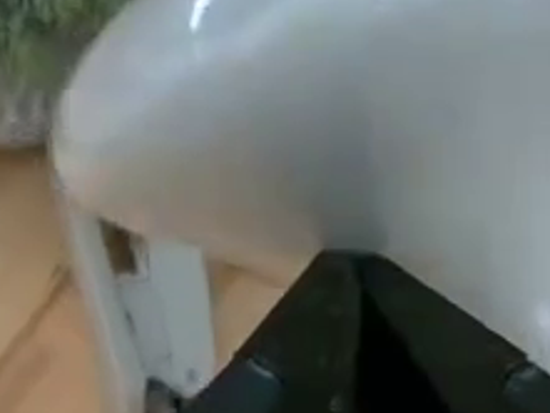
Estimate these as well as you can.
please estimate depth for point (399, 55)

approximately 11.0 centimetres

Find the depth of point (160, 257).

approximately 27.9 centimetres

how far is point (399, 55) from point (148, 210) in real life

approximately 4.5 centimetres

